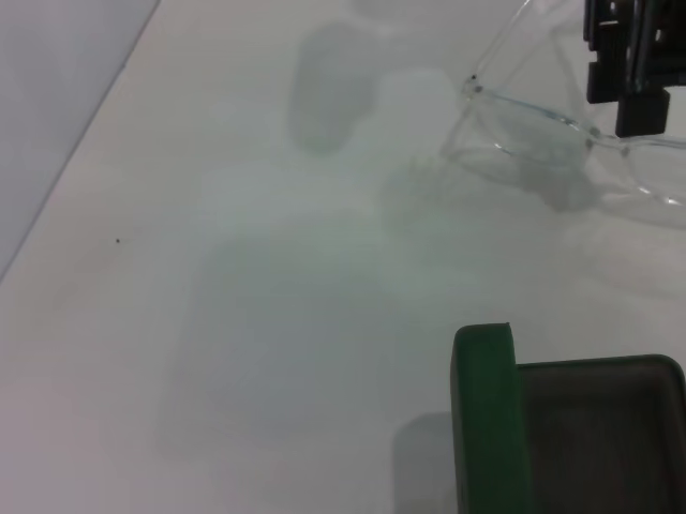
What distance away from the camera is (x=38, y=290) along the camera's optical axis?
36.4cm

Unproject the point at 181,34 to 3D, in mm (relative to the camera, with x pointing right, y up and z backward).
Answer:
(-100, 147, -428)

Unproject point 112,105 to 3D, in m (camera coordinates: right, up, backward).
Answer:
(-0.141, 0.098, -0.415)

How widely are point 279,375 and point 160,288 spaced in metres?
0.086

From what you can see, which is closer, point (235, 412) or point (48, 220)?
point (235, 412)

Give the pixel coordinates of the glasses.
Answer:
[525, 107]

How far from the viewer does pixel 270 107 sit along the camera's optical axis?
37.6cm

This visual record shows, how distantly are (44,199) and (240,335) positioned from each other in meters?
0.166

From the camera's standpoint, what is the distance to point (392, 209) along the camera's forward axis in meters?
0.322

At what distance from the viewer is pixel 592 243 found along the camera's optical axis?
0.934 feet

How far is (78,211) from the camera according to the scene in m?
0.382

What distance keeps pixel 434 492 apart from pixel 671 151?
0.182 m

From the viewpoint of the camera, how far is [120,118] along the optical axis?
1.336 ft

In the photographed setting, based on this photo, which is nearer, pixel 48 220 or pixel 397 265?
pixel 397 265

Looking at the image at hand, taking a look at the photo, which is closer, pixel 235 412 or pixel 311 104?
pixel 235 412

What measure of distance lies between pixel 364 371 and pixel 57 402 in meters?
0.158

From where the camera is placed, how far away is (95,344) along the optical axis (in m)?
0.337

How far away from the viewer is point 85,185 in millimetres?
390
